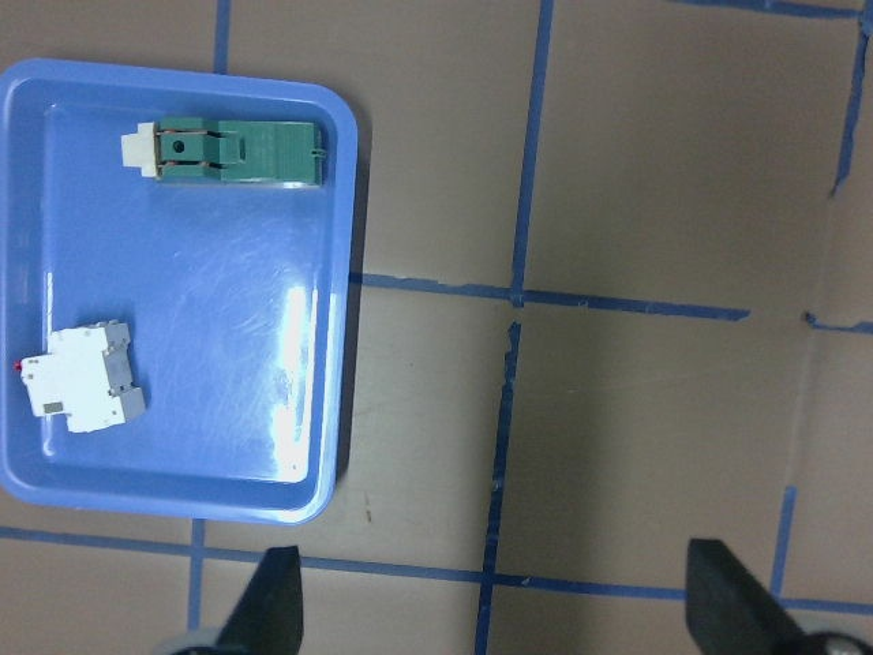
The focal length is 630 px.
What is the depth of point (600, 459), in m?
0.513
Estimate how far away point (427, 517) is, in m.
0.518
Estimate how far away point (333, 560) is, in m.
0.522
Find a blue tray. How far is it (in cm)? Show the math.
Pixel: (225, 276)
Endpoints: (152, 511), (181, 73)
Size in the image = sqrt((181 - 152)^2 + (511 - 73)^2) = 439 px
True size: about 33.0 cm
Depth = focal length * true size / size in the image = 630 * 33.0 / 439 = 47.4 cm
